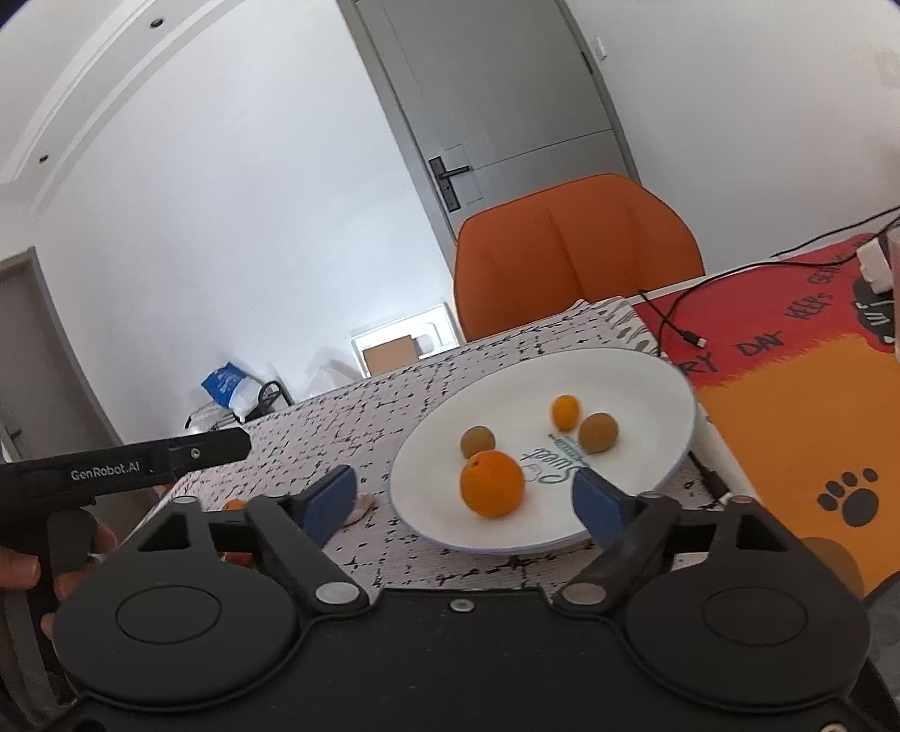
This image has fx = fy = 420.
Q1. Planning a pinch grasp: is the orange @ column 492, row 478 narrower than the 2 cm finger gap? Reply YES or NO.
A1. NO

Q2. Give the depth of the white plate relative to the camera. Roughly is fine.
A2. 26 cm

Q3. Find the real distance, not the image one, between the white plate @ column 651, row 402 and the orange @ column 492, row 478. Roughly is fine.
A3. 12 cm

